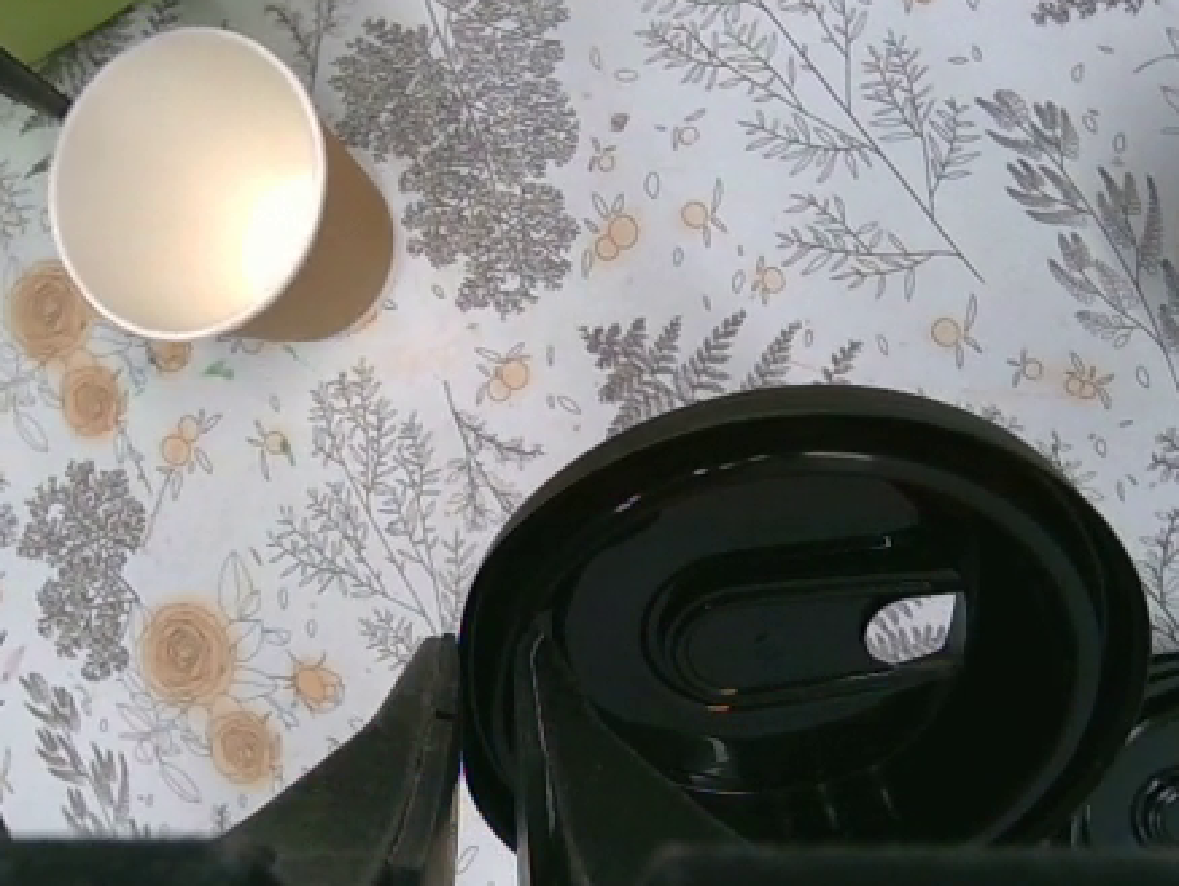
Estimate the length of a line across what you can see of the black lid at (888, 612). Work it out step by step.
Actual span: about 8.4 cm
Opposite edges: (467, 612), (1145, 612)
Apparent span = 1145 - 467 = 678 px
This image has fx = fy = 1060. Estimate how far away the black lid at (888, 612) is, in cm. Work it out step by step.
Distance from the camera = focal length * actual span / apparent span = 1060 * 8.4 / 678 = 13.1 cm
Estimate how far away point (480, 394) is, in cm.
36.9
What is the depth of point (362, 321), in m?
0.381
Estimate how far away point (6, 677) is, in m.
0.425
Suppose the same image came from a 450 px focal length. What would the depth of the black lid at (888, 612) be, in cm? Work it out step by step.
Distance from the camera = focal length * actual span / apparent span = 450 * 8.4 / 678 = 5.6 cm
